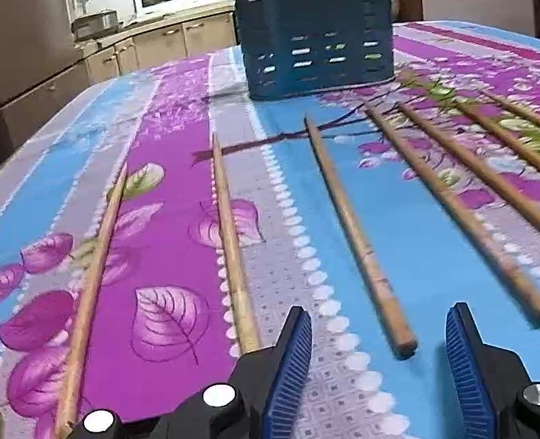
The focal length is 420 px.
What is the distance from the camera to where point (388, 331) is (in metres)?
0.131

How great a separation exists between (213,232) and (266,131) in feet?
0.439

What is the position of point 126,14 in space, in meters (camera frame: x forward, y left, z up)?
(3.103, 1.309, 1.666)

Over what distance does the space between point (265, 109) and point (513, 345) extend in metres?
0.303

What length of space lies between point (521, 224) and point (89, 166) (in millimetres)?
326

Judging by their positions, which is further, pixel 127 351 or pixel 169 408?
pixel 127 351

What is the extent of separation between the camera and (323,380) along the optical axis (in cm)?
12.3

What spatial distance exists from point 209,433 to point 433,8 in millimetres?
1792

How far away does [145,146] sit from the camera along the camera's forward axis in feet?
1.141

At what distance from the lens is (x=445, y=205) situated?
0.606 feet

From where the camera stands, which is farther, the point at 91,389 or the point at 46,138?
the point at 46,138

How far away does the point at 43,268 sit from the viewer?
21.5 centimetres

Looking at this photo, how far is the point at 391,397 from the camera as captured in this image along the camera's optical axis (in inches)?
4.38

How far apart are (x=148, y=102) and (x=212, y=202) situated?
0.318m

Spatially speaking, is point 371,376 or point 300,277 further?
point 300,277

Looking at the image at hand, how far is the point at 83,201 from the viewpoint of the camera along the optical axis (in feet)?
0.911

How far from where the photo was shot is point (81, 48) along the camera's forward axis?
1.591m

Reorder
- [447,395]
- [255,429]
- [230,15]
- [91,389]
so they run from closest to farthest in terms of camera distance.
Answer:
[255,429]
[447,395]
[91,389]
[230,15]

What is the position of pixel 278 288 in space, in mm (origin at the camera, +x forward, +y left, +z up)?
(164, -3, -27)

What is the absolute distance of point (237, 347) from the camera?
14.3 cm

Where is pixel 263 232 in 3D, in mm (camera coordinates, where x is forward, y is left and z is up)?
(200, 3, -6)

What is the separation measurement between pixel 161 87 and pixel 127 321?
46.5 cm

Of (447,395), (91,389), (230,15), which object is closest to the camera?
(447,395)
